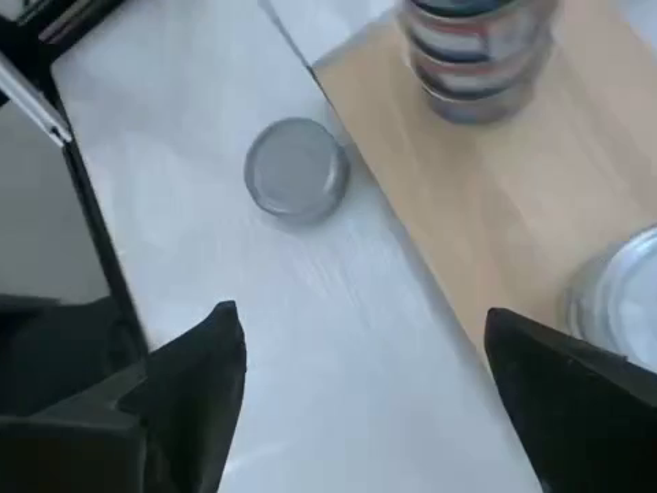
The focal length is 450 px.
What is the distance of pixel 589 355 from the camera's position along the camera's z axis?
0.077 metres

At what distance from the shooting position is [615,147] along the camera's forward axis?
280 millimetres

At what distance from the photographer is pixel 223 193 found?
16.73 inches

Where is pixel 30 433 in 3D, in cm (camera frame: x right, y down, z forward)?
(-2.7, 1.7, 3.9)

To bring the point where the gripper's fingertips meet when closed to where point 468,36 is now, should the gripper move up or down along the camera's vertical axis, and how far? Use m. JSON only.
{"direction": "up", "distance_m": 0.126}

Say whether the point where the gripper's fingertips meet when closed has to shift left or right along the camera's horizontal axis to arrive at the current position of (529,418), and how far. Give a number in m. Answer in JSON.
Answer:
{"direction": "right", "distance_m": 0.029}

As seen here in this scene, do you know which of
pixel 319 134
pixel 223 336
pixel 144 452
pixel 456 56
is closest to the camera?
pixel 144 452

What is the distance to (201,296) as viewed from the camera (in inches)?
16.40

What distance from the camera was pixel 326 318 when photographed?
14.62 inches

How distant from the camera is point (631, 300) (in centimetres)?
18.2

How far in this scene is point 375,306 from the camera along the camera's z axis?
35.9cm

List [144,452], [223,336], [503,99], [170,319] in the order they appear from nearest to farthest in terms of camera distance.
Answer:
[144,452], [223,336], [503,99], [170,319]

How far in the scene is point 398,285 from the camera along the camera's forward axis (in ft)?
1.165

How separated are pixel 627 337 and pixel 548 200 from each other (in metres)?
0.131

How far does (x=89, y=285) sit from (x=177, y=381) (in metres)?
0.455

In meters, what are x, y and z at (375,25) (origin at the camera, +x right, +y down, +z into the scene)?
(0.037, -0.176, 0.351)

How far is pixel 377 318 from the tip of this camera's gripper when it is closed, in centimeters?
25.2

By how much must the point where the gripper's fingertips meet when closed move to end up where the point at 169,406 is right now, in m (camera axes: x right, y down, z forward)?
(-0.034, 0.005, -0.044)

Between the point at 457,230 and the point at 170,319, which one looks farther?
the point at 170,319

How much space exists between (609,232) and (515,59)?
12.1cm

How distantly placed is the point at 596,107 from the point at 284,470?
0.356 metres

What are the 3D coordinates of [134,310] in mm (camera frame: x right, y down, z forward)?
(-193, 63, 439)

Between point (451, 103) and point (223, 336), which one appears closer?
point (223, 336)

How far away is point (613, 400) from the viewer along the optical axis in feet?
0.214

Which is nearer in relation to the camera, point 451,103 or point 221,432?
point 221,432

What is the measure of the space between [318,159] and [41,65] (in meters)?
0.399

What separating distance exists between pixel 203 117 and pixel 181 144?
0.117 ft
